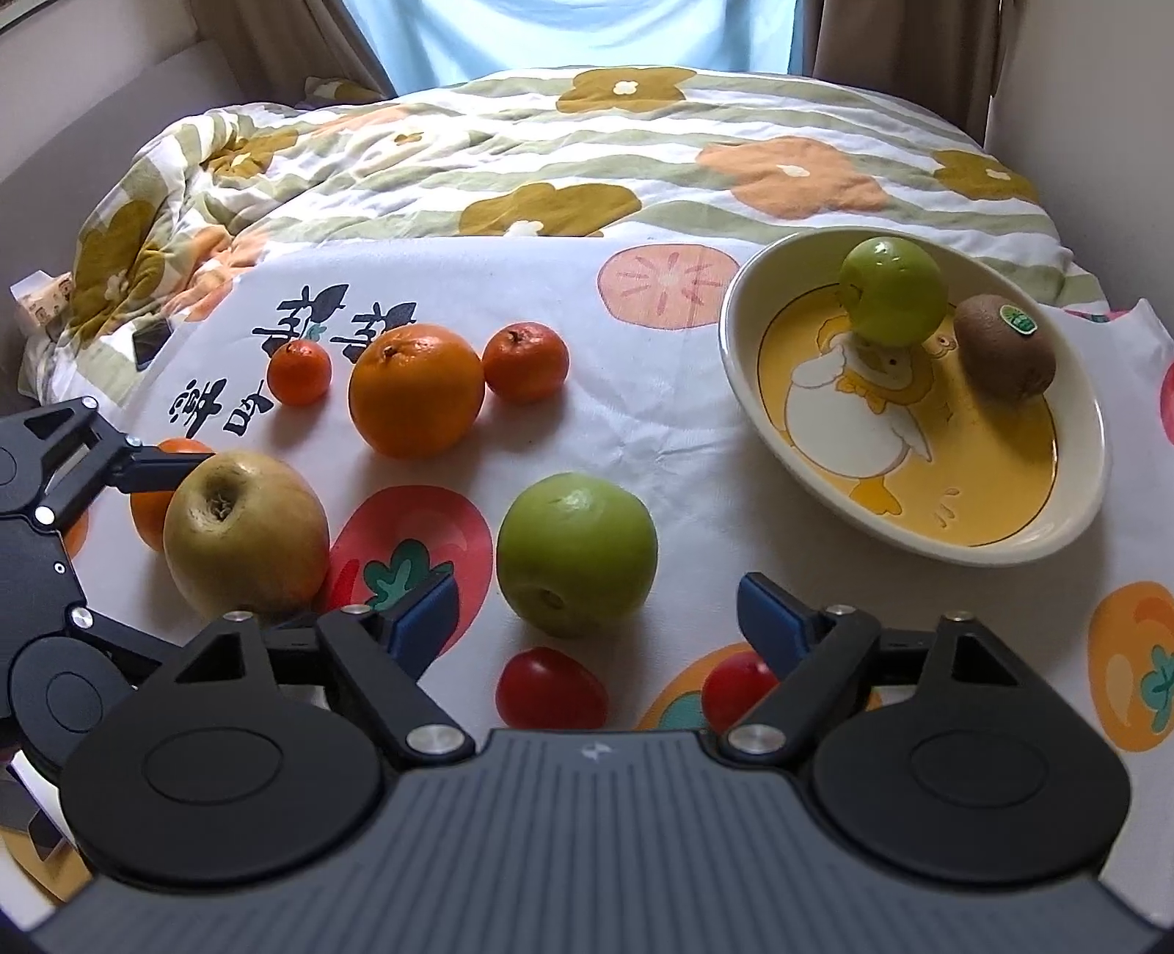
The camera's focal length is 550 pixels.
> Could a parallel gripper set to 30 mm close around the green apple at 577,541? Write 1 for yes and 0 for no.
0
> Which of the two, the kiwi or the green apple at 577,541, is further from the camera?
the kiwi
